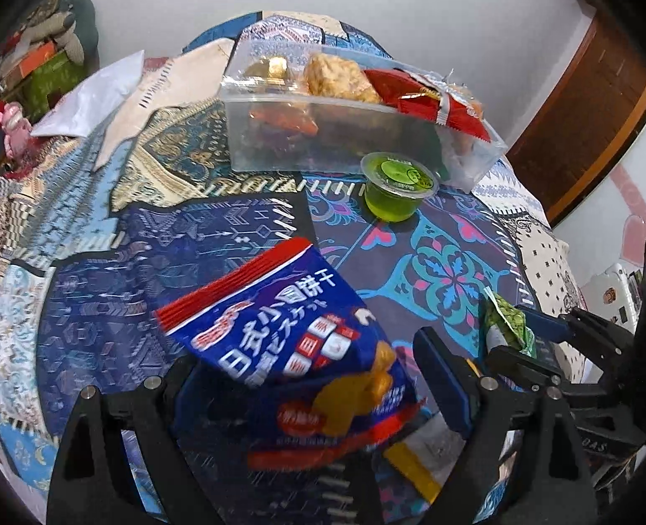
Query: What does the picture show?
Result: Black gripper jaws reach over a patchwork-patterned cloth holding a blue and red snack packet, a small green cup and a clear plastic bin of snacks.
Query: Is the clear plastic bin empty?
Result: No, it has several snack packets in it.
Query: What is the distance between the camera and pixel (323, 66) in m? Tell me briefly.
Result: The camera depth at pixel (323, 66) is 0.166 m.
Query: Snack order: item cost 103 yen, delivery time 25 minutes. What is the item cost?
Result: 103 yen
